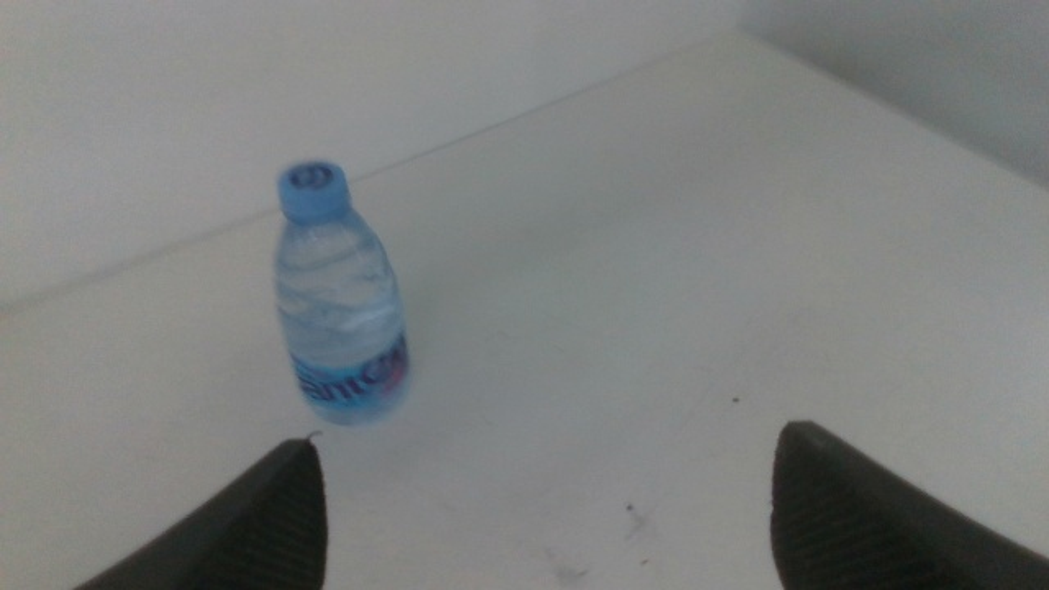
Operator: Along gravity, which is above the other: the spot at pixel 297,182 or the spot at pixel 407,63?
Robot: the spot at pixel 297,182
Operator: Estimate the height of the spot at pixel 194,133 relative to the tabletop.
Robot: 8.8 centimetres
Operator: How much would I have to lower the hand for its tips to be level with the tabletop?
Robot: 27.1 centimetres
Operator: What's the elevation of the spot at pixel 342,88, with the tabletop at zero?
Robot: 8.5 centimetres
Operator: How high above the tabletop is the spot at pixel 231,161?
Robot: 5.6 centimetres
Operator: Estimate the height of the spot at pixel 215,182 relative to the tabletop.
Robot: 4.4 centimetres
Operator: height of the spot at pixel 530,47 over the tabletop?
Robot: 6.3 centimetres
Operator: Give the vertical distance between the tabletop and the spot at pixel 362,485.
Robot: 0.0 centimetres
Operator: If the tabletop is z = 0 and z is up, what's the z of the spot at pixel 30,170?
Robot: 9.9 centimetres
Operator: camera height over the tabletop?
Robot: 37.6 centimetres
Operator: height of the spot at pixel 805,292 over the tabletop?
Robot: 0.0 centimetres
